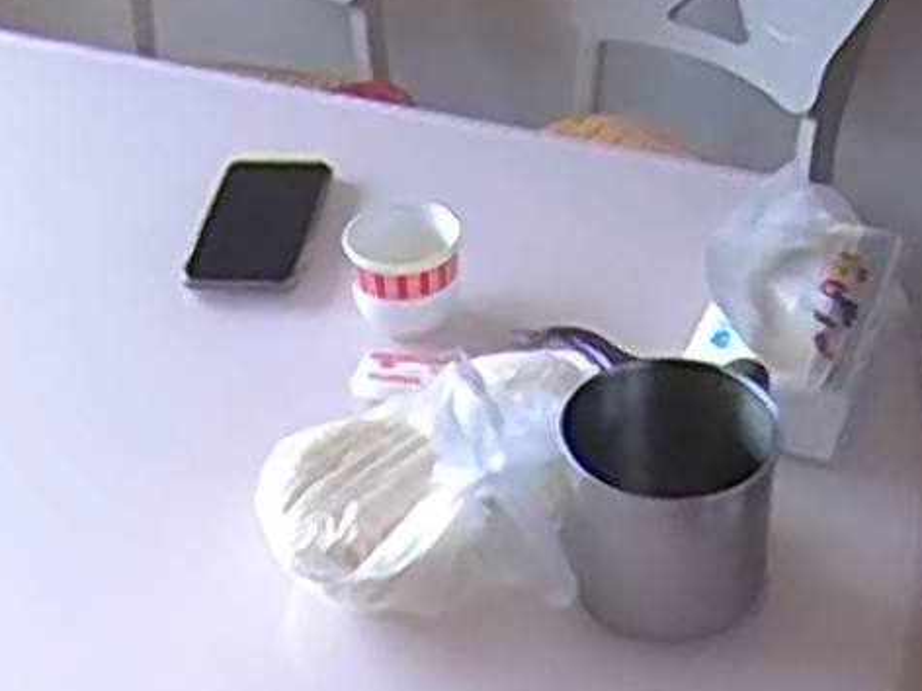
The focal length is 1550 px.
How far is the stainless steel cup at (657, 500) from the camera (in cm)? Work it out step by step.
Endpoints: (669, 357), (669, 643)
Physical size ≈ 14.1 cm
Size in pixels = 643 − 357 = 286 px
Distance = focal length × physical size / size in pixels = 1550 × 14.1 / 286 = 76.4 cm
